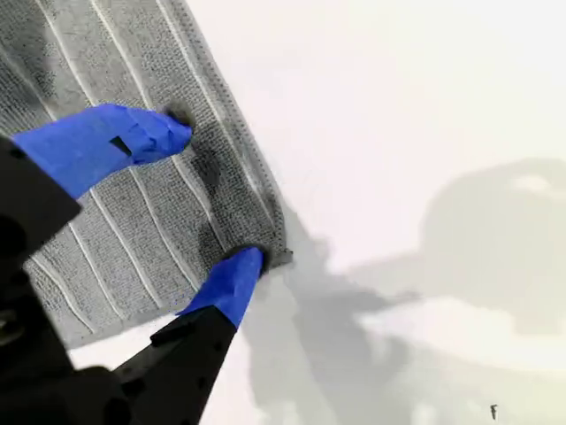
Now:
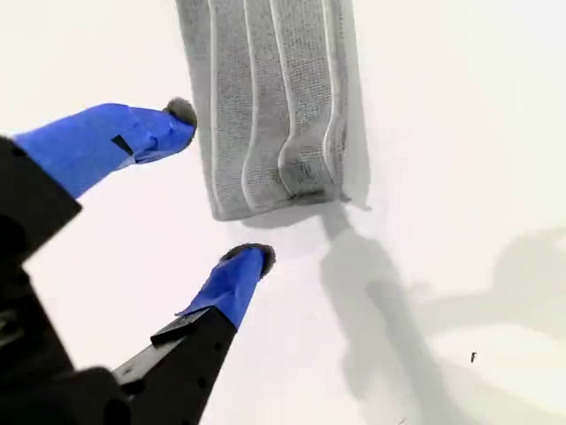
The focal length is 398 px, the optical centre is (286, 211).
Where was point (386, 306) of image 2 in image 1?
[370, 364]
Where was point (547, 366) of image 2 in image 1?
out of view
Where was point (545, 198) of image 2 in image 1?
[530, 157]
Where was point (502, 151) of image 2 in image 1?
[453, 110]
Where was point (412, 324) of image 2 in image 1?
[411, 379]
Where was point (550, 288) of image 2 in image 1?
out of view
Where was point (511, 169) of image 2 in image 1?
[473, 131]
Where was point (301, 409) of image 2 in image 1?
out of view
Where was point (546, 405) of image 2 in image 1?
out of view
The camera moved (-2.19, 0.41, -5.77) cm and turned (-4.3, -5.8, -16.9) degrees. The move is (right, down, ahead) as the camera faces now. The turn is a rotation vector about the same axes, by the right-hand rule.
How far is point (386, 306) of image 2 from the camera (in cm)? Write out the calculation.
Match in image 1: (370, 364)
Lens distortion: small
Corrected for the turn = (370, 364) rotated by (4.3, 5.8, 16.9) degrees = (366, 357)
Parallax in y = 357 - 306 = 51 px
Pixels from centre = 357 - 211 = 146 px
Depth = (focal length · move down - pixels from centre · move ahead) / parallax = (398 · 0.41 - 146 · (-5.77)) / 51 = (163.18 - (-842.42)) / 51 = 1005.6 / 51 = 19.7 cm
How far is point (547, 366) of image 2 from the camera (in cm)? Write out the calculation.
Match in image 1: out of view, so can't triangulate
Depth ≈ 16.8 cm
